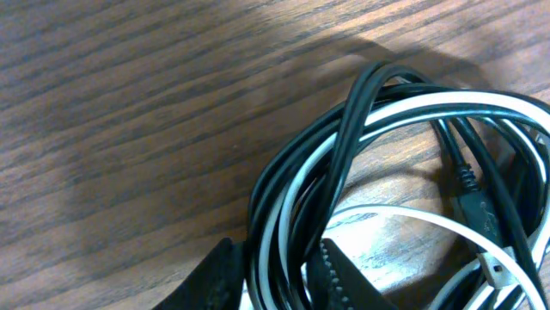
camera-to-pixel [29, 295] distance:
95 millimetres
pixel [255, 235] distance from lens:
88 millimetres
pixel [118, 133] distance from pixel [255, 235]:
57 millimetres
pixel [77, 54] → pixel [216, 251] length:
76 millimetres
